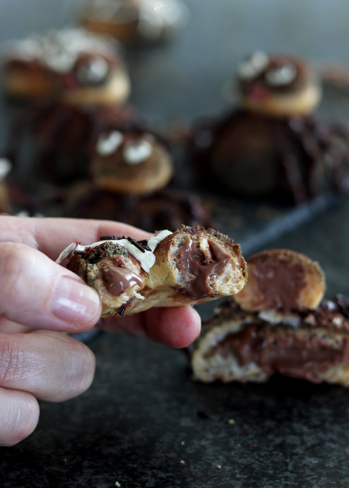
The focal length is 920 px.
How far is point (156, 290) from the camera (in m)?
0.27
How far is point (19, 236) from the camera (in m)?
0.29
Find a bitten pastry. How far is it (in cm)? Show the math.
Position in the image: (159, 270)
Endpoints: (59, 262), (244, 265)
Size in the image = √((244 − 59)² + (265 − 262)²) = 185 px
Actual size ≈ 5.2 cm
Distance = focal length × actual size ÷ size in the image = 920 × 5.2 ÷ 185 = 25.9 cm
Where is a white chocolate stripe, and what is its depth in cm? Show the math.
Position in the image: (127, 245)
Endpoints: (59, 255), (171, 233)
Size in the image = √((171 − 59)² + (255 − 233)²) = 114 px
Actual size ≈ 3.2 cm
Distance = focal length × actual size ÷ size in the image = 920 × 3.2 ÷ 114 = 25.8 cm
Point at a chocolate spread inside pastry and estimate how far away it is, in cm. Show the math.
Position in the image: (201, 266)
Endpoints: (194, 297), (208, 239)
Size in the image = √((208 − 194)² + (297 − 239)²) = 60 px
Actual size ≈ 1.7 cm
Distance = focal length × actual size ÷ size in the image = 920 × 1.7 ÷ 60 = 26.1 cm
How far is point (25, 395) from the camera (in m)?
0.27
